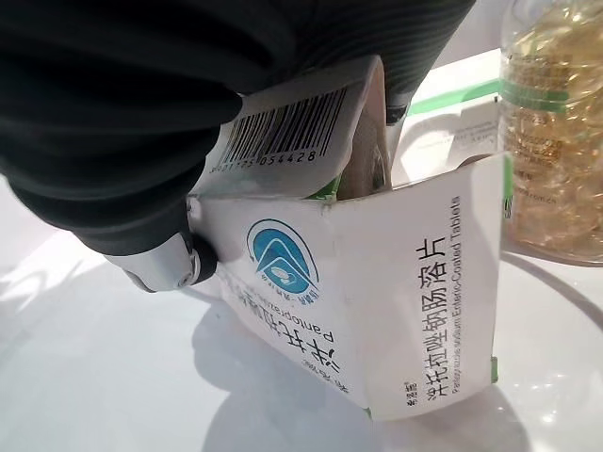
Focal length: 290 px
Q: Tell me the distance from the viewpoint to pixel 24,219.
(A) 27.6 centimeters
(B) 14.6 centimeters
(C) 52.3 centimeters
A: (A) 27.6 centimeters
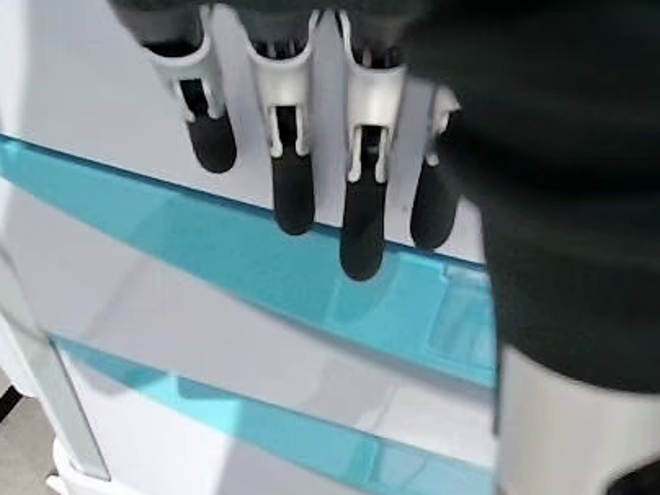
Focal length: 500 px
Q: Tell me the distance from the viewpoint to pixel 2,54.
(A) 7.1 centimeters
(B) 4.8 centimeters
(C) 15.8 centimeters
(D) 10.6 centimeters
A: (C) 15.8 centimeters
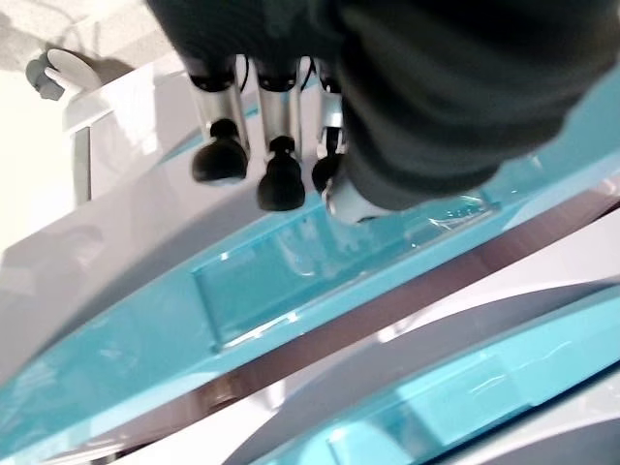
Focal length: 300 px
Q: Tell me the distance from the viewpoint to pixel 554,260.
(A) 6.4 centimeters
(B) 15.4 centimeters
(C) 23.8 centimeters
(D) 9.9 centimeters
A: (B) 15.4 centimeters
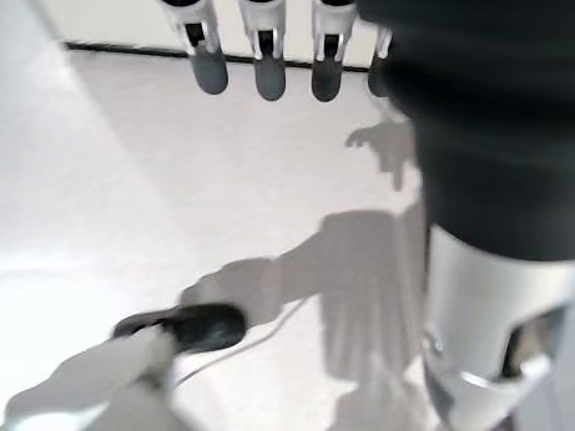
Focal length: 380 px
Q: Tell me the distance from the viewpoint to pixel 166,158.
(A) 64.8 centimeters
(B) 30.8 centimeters
A: (A) 64.8 centimeters
